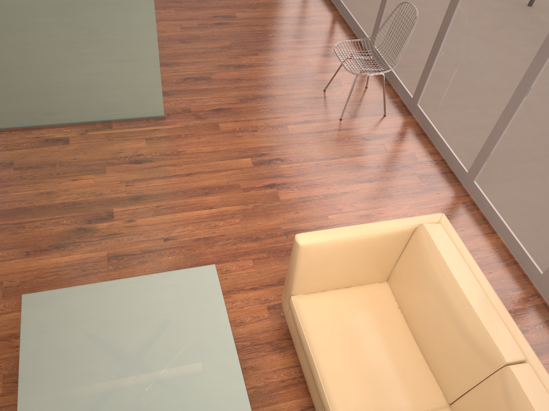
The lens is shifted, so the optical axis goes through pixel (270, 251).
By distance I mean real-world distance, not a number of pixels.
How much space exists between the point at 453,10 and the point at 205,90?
2174 millimetres

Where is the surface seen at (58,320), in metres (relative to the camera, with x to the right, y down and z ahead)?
(-0.98, 0.32, 2.19)

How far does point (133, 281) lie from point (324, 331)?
1.00 metres

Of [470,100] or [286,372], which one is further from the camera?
[470,100]

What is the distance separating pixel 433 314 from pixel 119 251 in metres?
2.01

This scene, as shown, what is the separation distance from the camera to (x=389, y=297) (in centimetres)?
267

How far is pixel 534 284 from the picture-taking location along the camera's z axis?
3.35 metres

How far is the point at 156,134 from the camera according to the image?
3.91m

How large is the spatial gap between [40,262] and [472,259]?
2573 millimetres

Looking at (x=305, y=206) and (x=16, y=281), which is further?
(x=305, y=206)

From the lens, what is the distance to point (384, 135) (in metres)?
4.22

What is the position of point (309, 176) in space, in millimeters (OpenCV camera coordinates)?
(305, -598, 3789)

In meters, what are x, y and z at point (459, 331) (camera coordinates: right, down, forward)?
(0.87, 0.37, 2.18)

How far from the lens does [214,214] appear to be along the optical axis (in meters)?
3.44

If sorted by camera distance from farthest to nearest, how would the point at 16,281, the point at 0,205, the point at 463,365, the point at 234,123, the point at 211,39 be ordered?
the point at 211,39
the point at 234,123
the point at 0,205
the point at 16,281
the point at 463,365

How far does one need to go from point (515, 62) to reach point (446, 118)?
2.69ft

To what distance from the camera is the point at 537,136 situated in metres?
3.12

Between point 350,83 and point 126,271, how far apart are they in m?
2.97

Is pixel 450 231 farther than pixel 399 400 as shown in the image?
Yes

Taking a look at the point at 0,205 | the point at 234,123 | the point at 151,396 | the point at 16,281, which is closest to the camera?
the point at 151,396

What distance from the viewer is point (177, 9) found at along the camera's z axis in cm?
523

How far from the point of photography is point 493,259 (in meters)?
3.45

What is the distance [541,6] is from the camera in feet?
9.64
